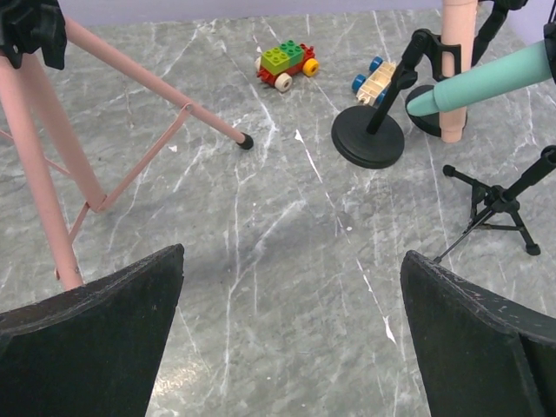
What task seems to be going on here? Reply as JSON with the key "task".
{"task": "unclear; the gripper is open and empty above a grey surface with stands and toys on it"}
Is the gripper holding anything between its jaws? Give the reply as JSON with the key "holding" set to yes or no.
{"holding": "no"}
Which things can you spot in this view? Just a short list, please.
Pink tripod legs, toy vehicles, black stands, pink and mint-green tubes, small black tripod, gripper jaws
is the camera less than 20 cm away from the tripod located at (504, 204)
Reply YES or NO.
NO
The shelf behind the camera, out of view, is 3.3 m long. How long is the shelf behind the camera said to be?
The shelf behind the camera is 3.3 m long.
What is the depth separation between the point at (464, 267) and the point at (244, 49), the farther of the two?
about 15.7 cm
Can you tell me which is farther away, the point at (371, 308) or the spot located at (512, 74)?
the point at (371, 308)
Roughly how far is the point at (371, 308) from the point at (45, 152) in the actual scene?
about 44.9 cm
